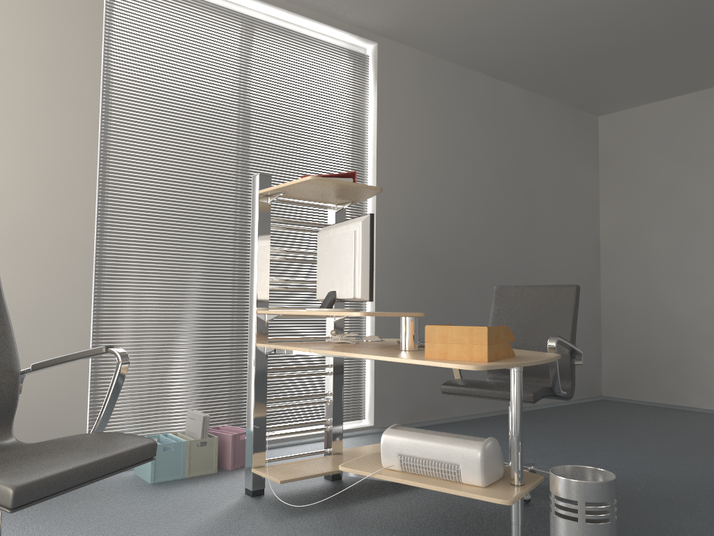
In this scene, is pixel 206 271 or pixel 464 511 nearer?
pixel 464 511

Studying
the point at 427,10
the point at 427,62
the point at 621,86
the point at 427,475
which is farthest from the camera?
the point at 621,86

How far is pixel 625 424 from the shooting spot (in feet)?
16.3

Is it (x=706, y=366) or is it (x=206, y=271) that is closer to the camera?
(x=206, y=271)

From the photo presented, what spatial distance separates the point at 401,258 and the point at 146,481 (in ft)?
7.97

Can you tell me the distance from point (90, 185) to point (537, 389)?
2.55m

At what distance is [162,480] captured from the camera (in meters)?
3.19

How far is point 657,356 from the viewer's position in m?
6.02

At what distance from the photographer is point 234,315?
3.95 metres

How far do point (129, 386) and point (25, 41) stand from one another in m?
1.92

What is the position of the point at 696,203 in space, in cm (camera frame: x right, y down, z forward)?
(318, -61, 580)

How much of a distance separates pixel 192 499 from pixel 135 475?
57 centimetres

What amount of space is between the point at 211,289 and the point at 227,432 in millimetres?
885

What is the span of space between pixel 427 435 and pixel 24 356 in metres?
2.12

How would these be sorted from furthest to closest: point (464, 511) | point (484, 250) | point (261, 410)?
1. point (484, 250)
2. point (261, 410)
3. point (464, 511)

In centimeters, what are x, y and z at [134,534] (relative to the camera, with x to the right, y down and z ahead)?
(-88, 106, 245)

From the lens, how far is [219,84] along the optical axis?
3956 mm

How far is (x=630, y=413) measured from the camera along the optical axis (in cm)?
552

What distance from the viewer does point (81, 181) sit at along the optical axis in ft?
11.0

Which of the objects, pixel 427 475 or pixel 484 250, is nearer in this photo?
pixel 427 475

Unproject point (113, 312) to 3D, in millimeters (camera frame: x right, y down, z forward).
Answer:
(-1376, 250, 3490)

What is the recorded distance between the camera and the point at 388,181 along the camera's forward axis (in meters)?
4.72

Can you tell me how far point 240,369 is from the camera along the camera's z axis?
3.96 meters
